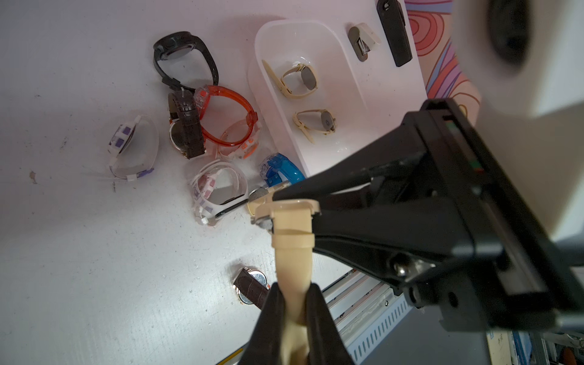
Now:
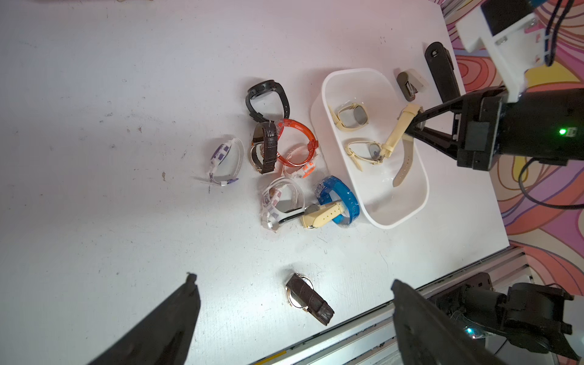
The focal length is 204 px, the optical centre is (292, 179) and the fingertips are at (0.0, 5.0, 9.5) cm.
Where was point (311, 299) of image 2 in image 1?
[260, 298]
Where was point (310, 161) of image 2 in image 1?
[249, 138]
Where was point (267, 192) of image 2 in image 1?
[196, 182]
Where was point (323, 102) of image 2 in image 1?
[258, 62]
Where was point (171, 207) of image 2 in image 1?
[54, 218]
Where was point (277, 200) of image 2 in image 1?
[210, 190]
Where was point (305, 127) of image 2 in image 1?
[239, 96]
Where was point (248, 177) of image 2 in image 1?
[171, 164]
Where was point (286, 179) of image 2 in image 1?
[222, 163]
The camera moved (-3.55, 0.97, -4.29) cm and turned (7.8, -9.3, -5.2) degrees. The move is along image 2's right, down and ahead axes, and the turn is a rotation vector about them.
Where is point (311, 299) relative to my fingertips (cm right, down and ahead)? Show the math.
Match in image 1: (260, 298)
Lens distortion: small
Without the rotation = (260, 298) rotated by (-7.8, 9.3, 5.2) degrees = (279, 334)
Shift in y = 334 − 299 = 35 px
Pixels from centre = 334 − 179 = 155 px
Depth = (focal length × move down − pixels from centre × move ahead) / shift = (204 × 0.97 − 155 × (-4.29)) / 35 = (197.88 − (-664.95)) / 35 = 862.83 / 35 = 24.7 cm
Right of the camera ≈ 2.2 cm
Down from the camera ≈ 13.6 cm
Offset = (right, down, depth) − fingertips = (2.2, 13.6, 24.7) − (0.0, 5.0, 9.5) = (2.2, 8.6, 15.2) cm
Between the fingers? no
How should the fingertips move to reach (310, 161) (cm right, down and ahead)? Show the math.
Match in image 1: (249, 138)
Lens distortion: small
Without the rotation = (249, 138) rotated by (-7.8, 9.3, 5.2) degrees = (286, 165)
Shift in x = 286 − 310 = -24 px
Pixels from centre = 286 − 292 = -6 px
Depth = (focal length × move right − pixels from centre × move ahead) / shift = (204 × (-3.55) − (-6) × (-4.29)) / (-24) = (-724.2 − 25.74) / (-24) = -749.94 / (-24) = 31.2 cm
Right of the camera ≈ 2.7 cm
Down from the camera ≈ -2.6 cm
Offset = (right, down, depth) − fingertips = (2.7, -2.6, 31.2) − (0.0, 5.0, 9.5) = (2.7, -7.6, 21.7) cm
Between the fingers? no
